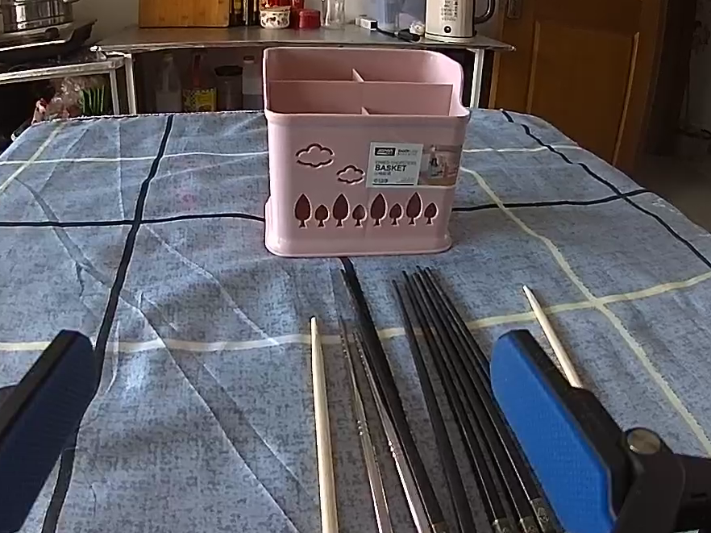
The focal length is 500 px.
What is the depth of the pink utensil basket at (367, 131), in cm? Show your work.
Actual size ≈ 13.8 cm
Opposite edges: (269, 152), (461, 149)
Apparent size = √((461 - 269)² + (152 - 149)²) = 192 px
Distance = focal length · actual size / apparent size = 500 · 13.8 / 192 = 35.9 cm
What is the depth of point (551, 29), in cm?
143.4
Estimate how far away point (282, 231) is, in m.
0.370
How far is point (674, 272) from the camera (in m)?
0.324
